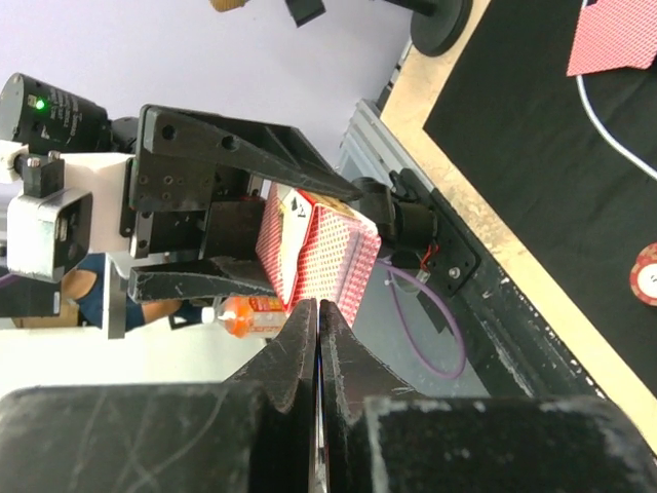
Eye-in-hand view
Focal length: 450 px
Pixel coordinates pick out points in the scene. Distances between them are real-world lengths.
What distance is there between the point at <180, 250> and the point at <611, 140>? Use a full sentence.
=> Taking depth into account, the point at <180, 250> and the point at <611, 140> are 382 millimetres apart.
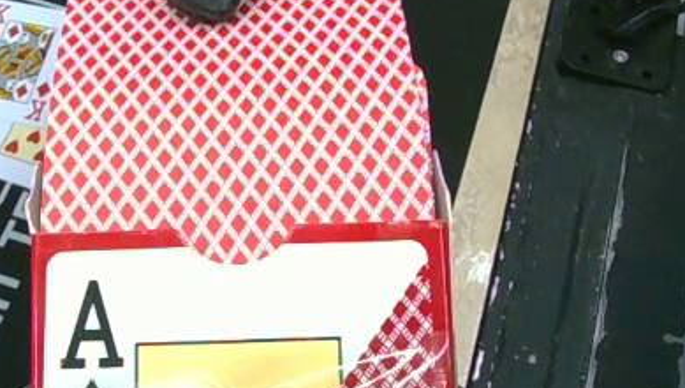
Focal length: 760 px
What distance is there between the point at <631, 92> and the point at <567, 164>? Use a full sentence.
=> Taking depth into account, the point at <631, 92> and the point at <567, 164> are 71 millimetres apart.
